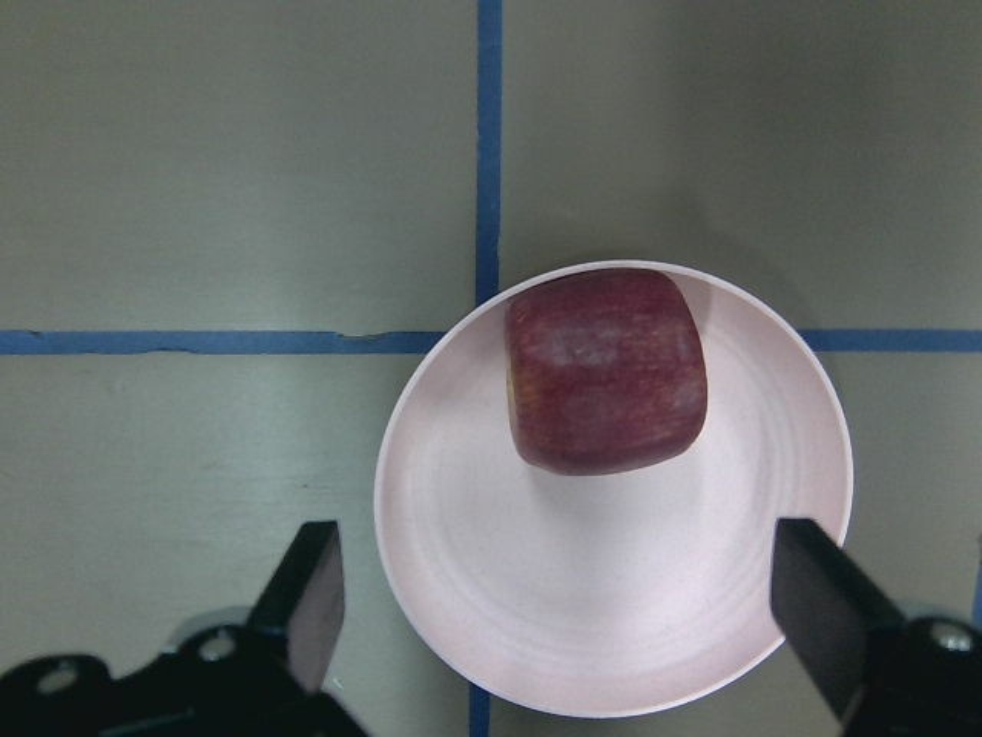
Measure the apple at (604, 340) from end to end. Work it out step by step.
Actual span ≈ 7.2 cm
Endpoints: (600, 268), (612, 472)
Apparent span = √((612 − 600)² + (472 − 268)²) = 204 px
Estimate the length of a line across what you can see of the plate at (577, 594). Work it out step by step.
Actual span ≈ 19.6 cm
Endpoints: (487, 690), (730, 284)
Apparent span = √((730 − 487)² + (690 − 284)²) = 473 px
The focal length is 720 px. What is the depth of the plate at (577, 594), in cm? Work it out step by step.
Distance from the camera = focal length × actual span ÷ apparent span = 720 × 19.6 ÷ 473 = 29.8 cm
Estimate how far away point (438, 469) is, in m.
0.306
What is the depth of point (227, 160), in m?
0.287
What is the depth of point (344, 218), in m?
0.293
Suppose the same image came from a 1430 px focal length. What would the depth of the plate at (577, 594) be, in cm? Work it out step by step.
Distance from the camera = focal length × actual span ÷ apparent span = 1430 × 19.6 ÷ 473 = 59.3 cm
